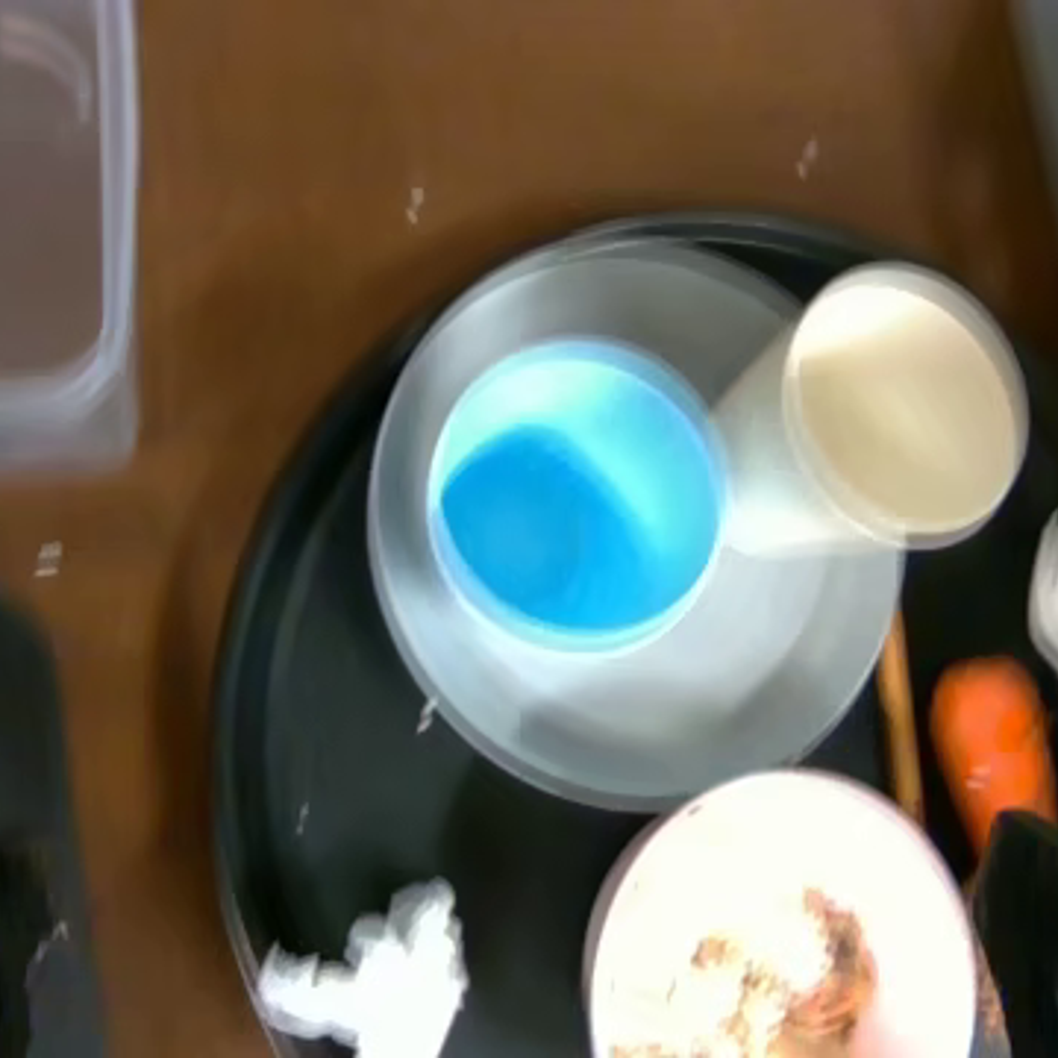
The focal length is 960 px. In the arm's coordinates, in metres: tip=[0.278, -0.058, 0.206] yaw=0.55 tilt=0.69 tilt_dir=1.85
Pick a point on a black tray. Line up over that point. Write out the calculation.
Black tray: at (360, 806)
Spot straight below the gripper: (367, 774)
Gap right in the image ≈ -0.001 m
Gap up in the image ≈ -0.010 m
Image right, in the arm's axes = (cos(yaw), sin(yaw)) = (cos(0.55), sin(0.55)) = (0.853, 0.523)
Image up, in the arm's axes = (-sin(yaw), cos(yaw)) = (-0.523, 0.853)
Move = gap right · image right + gap up · image up = -0.001 · (0.853, 0.523) + (-0.010) · (-0.523, 0.853) = (0.004, -0.009) m
Goal = tip + move = (0.278, -0.058) + (0.004, -0.009) = (0.282, -0.067) m
Length of the move = √(0.004² + (-0.009)²) = 0.010 m
Lined up before moving (within 0.02 m)? 0.010 < 0.02, so yes
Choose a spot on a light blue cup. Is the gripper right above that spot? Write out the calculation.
Light blue cup: at (574, 471)
Spot straight below the gripper: (367, 774)
Gap right in the image ≈ 0.064 m
Gap up in the image ≈ 0.098 m
Image right, in the arm's axes = (cos(yaw), sin(yaw)) = (cos(0.55), sin(0.55)) = (0.853, 0.523)
Image up, in the arm's axes = (-sin(yaw), cos(yaw)) = (-0.523, 0.853)
Move = gap right · image right + gap up · image up = 0.064 · (0.853, 0.523) + 0.098 · (-0.523, 0.853) = (0.003, 0.117) m
Goal = tip + move = (0.278, -0.058) + (0.003, 0.117) = (0.281, 0.059) m
Length of the move = √(0.003² + 0.117²) = 0.117 m
Lined up (within 0.02 m)? 0.117 ≥ 0.02, so no
